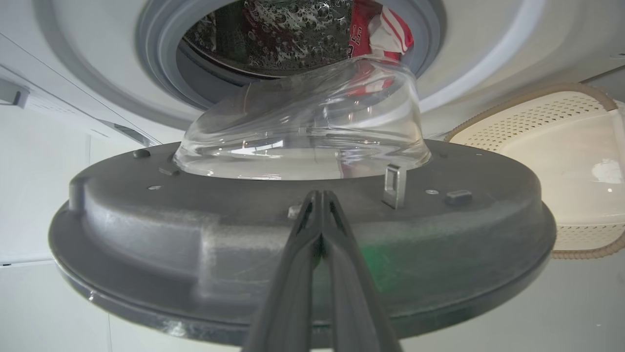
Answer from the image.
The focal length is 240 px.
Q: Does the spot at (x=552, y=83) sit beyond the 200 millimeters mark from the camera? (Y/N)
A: Y
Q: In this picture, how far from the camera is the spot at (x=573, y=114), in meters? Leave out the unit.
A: 0.337
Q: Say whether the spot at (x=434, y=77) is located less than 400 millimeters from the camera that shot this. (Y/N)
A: Y
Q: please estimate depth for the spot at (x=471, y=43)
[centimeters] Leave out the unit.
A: 24.8
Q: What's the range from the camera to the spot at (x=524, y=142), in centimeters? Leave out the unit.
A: 43.9
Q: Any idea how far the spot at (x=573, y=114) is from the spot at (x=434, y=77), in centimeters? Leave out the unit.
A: 22.3
